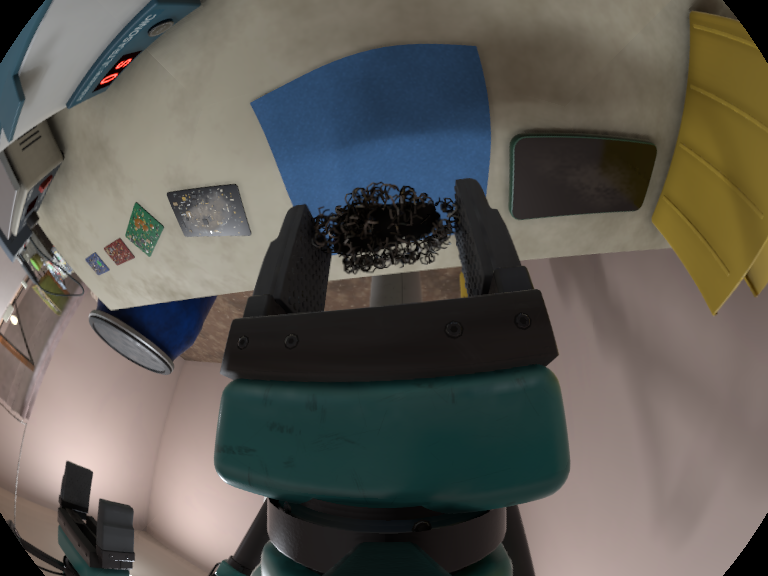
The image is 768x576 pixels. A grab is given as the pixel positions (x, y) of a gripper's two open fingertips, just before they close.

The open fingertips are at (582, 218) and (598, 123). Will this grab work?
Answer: Yes

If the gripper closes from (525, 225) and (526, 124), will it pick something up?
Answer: No

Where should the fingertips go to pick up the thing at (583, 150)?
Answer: [[579, 218], [596, 122]]

